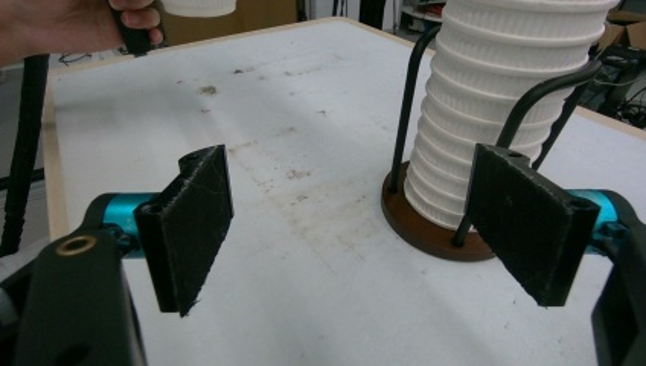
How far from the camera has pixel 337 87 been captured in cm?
43.3

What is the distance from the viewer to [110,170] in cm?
29.9

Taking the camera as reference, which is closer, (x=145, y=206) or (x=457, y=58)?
(x=145, y=206)

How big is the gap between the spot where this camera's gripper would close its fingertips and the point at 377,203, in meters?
0.160

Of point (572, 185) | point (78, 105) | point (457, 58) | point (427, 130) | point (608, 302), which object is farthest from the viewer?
point (78, 105)

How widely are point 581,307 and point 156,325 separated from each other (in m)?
0.255

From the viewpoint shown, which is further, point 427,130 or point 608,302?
point 427,130

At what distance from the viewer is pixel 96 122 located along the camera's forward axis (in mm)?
362

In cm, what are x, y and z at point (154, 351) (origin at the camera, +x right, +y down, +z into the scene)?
(-9.2, 9.2, 17.9)

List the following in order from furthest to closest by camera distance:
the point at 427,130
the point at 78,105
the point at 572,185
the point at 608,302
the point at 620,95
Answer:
1. the point at 620,95
2. the point at 78,105
3. the point at 572,185
4. the point at 427,130
5. the point at 608,302

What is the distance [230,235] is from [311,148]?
124mm

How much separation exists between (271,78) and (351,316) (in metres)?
0.351

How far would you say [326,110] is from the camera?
1.263 ft

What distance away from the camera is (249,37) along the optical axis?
58.6cm

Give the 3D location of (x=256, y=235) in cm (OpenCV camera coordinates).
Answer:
(-4.8, 3.8, 24.2)

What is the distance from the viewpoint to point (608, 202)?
82mm

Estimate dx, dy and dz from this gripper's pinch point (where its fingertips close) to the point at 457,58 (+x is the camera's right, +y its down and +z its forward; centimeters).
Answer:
(6.2, -7.4, 6.0)

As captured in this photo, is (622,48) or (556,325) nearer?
(556,325)

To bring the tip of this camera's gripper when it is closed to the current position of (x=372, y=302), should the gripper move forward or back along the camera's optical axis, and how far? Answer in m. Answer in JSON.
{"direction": "forward", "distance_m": 0.090}

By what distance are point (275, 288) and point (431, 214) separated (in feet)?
0.391

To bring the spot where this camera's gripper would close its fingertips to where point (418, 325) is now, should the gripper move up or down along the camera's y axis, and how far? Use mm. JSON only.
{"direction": "down", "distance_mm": 74}

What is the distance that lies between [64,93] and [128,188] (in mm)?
240

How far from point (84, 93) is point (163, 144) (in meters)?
0.179

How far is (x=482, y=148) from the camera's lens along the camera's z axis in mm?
107

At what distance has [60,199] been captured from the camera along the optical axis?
0.887ft

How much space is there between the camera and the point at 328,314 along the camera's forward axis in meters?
0.196

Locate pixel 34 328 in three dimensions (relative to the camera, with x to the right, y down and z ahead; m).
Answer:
(-0.042, 0.021, 0.048)
